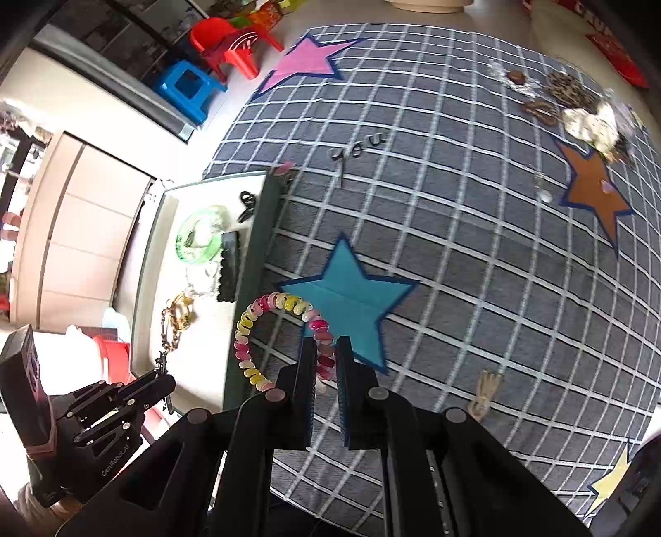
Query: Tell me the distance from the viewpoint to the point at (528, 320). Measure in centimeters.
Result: I'd say 16.7 cm.
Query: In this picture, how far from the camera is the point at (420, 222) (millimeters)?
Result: The point at (420, 222) sits about 216 mm away.
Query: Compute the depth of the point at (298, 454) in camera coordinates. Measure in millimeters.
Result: 218 mm from the camera.
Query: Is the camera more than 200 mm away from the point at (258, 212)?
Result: Yes.
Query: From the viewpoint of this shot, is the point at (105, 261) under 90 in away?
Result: Yes.
